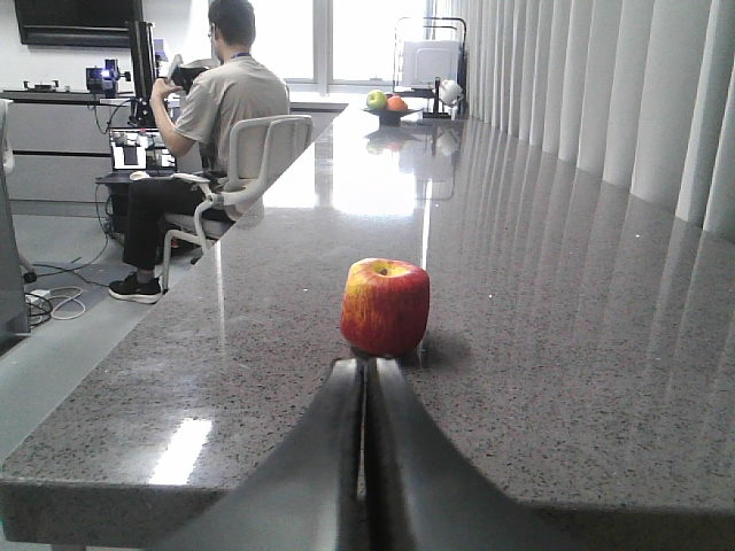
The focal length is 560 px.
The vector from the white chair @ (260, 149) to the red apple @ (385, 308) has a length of 1969 millimetres.
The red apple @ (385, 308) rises 65 millimetres from the work surface.
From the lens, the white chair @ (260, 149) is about 2256 millimetres away.
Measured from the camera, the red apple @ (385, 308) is 392 millimetres away.
